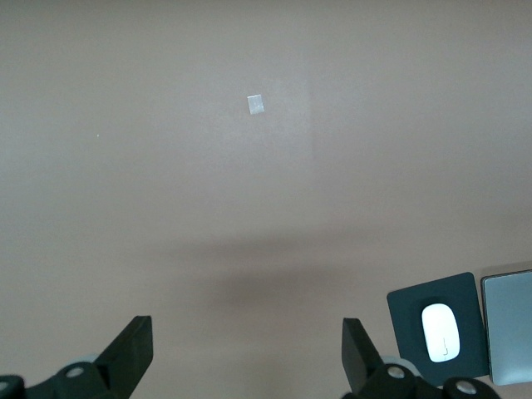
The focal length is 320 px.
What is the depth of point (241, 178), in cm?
56.4
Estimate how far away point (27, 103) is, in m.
0.551
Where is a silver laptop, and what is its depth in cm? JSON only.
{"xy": [507, 293], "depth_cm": 57.8}
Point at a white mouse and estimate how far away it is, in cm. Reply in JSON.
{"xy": [440, 328], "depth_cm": 57.3}
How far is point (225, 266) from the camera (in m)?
0.582
